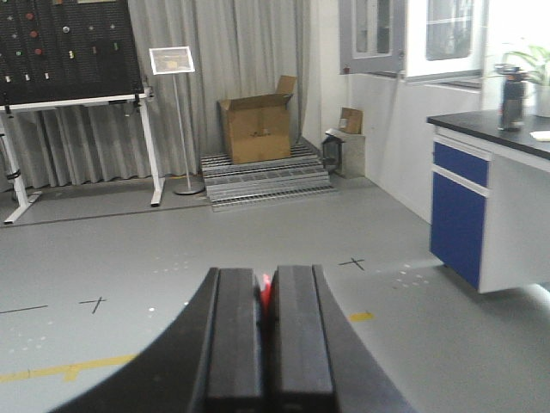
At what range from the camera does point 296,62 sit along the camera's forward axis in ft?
12.29

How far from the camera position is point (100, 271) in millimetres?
2310

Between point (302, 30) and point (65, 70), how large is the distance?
1.93 metres

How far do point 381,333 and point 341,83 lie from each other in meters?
2.60

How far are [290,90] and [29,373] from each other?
8.221ft

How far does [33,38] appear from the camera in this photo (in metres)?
2.77

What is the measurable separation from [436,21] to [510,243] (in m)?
0.97

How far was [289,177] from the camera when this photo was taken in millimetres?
3267

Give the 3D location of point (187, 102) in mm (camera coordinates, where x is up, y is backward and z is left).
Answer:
(740, -3694, 679)

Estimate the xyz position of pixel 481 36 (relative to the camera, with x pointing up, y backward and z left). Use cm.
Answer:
(66.7, -188.6, -95.2)

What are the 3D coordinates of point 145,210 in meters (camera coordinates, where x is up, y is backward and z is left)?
(-0.166, -3.125, 0.884)

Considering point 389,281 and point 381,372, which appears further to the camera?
point 389,281

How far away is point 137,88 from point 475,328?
2.47 metres

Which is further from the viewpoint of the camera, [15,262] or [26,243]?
[26,243]

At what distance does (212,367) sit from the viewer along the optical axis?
75 millimetres

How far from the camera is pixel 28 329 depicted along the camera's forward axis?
1.86 m

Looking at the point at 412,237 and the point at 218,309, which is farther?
the point at 412,237

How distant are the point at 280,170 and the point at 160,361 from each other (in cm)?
329.3

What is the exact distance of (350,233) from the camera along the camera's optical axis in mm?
2551

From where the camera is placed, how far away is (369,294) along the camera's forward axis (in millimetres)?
1946

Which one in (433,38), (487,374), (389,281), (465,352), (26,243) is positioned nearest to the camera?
(487,374)

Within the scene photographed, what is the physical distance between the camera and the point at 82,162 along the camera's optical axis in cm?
369.7

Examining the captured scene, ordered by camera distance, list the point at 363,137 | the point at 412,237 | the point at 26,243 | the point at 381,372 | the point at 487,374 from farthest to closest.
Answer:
the point at 363,137, the point at 26,243, the point at 412,237, the point at 487,374, the point at 381,372
